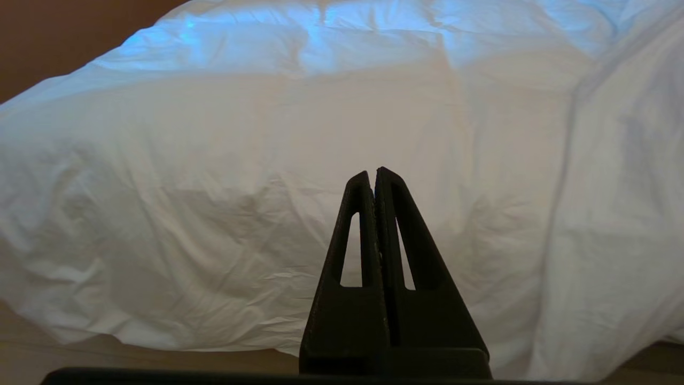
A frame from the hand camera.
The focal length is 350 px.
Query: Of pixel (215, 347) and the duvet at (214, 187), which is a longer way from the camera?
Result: Pixel (215, 347)
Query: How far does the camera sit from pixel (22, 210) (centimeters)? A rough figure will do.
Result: 57 cm
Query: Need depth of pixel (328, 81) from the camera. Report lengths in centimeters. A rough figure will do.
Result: 65 cm
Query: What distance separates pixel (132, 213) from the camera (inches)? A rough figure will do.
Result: 21 in
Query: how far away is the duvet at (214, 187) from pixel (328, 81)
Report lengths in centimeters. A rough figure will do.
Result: 29 cm
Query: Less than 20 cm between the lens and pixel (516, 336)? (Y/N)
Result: N
